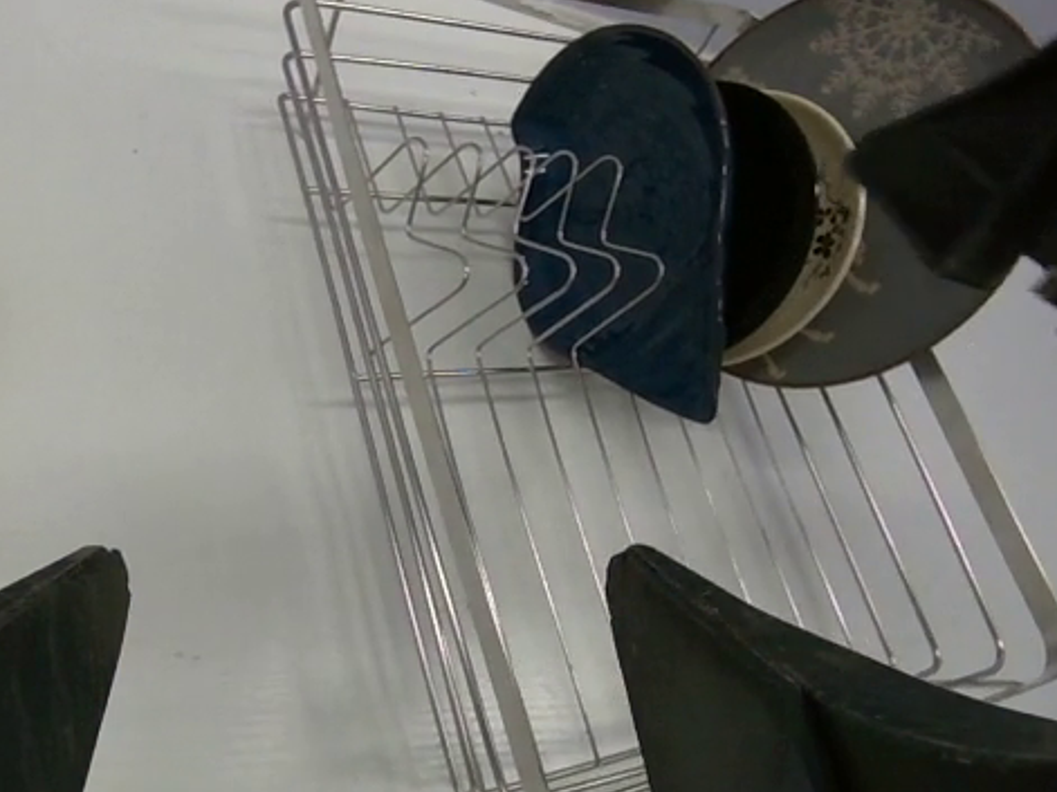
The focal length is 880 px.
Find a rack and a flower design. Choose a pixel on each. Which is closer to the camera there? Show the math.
Rack: pixel (847, 508), depth: about 55.1 cm
Flower design: pixel (901, 50), depth: about 43.7 cm
Comparison: 43.7 < 55.1
Closer: flower design
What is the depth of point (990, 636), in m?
0.562
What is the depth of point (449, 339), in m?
0.472
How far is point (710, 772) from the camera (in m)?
0.105
